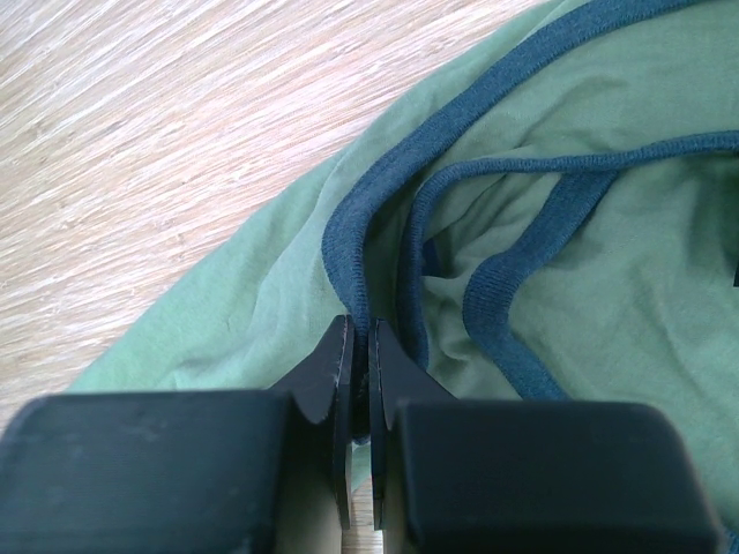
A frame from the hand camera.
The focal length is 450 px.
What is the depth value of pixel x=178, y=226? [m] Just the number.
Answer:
0.274
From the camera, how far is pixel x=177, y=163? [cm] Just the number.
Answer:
27.6
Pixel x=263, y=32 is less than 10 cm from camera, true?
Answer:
No.
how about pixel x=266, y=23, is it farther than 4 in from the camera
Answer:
Yes.
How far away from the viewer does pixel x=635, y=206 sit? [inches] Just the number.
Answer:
6.9
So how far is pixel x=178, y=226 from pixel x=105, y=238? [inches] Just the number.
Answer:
2.7
